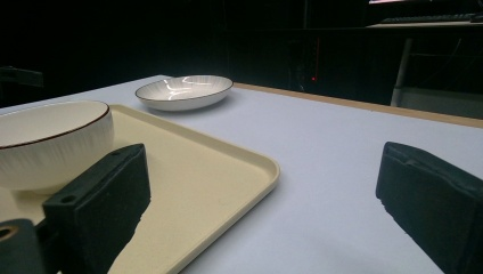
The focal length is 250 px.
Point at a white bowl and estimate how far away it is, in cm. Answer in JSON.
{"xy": [202, 88], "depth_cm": 52.9}
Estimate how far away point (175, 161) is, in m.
0.272
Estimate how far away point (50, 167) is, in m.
0.196
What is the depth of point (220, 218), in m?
0.191
